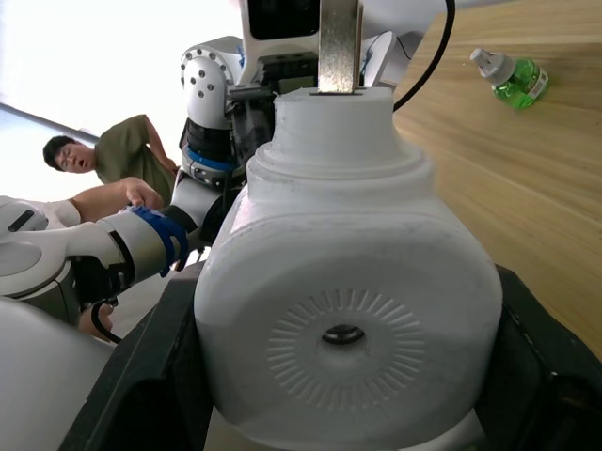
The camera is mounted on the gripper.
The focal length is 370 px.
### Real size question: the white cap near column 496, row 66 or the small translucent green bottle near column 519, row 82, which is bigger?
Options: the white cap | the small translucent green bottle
the small translucent green bottle

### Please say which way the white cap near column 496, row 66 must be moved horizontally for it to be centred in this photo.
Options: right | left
left

